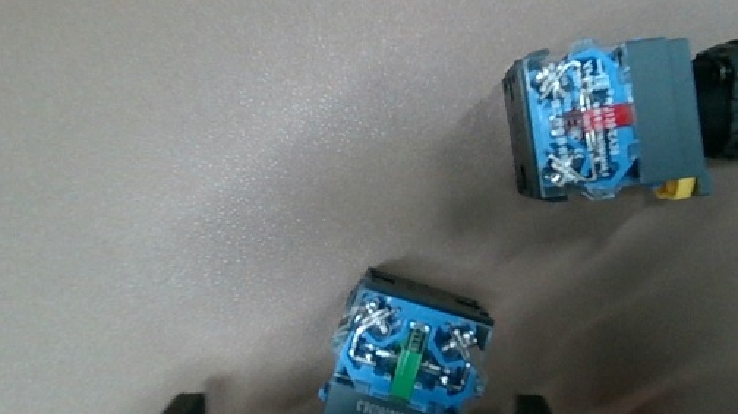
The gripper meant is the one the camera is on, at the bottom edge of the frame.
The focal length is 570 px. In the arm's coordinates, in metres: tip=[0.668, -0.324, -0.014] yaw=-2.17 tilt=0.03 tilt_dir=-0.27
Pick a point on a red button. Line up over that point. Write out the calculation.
Red button: pixel (401, 403)
Going straight down, the gripper lands at: (361, 410)
Error right in the image ≈ 0.012 m
Error up in the image ≈ 0.016 m
Image right, in the arm's axes = (cos(yaw), sin(yaw)) = (cos(-2.17), sin(-2.17)) = (-0.564, -0.826)
Image up, in the arm's axes = (-sin(yaw), cos(yaw)) = (0.826, -0.564)
Move = error right * image right + error up * image up = 0.012 * (-0.564, -0.826) + 0.016 * (0.826, -0.564) = (0.006, -0.019) m
Target = tip + move = (0.668, -0.324) + (0.006, -0.019) = (0.674, -0.343) m
Distance to move = sqrt(0.006^2 + (-0.019)^2) = 0.01992 m
Lined up already (within 0.02 m)? 0.01992 < 0.02, so yes
